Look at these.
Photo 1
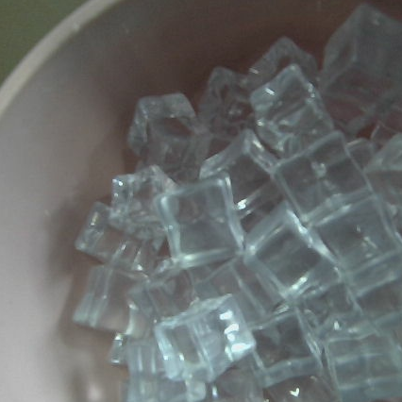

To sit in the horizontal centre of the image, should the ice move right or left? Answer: left
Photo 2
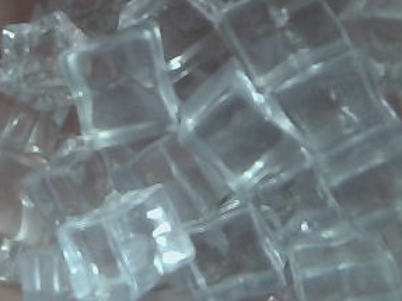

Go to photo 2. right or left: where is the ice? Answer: left
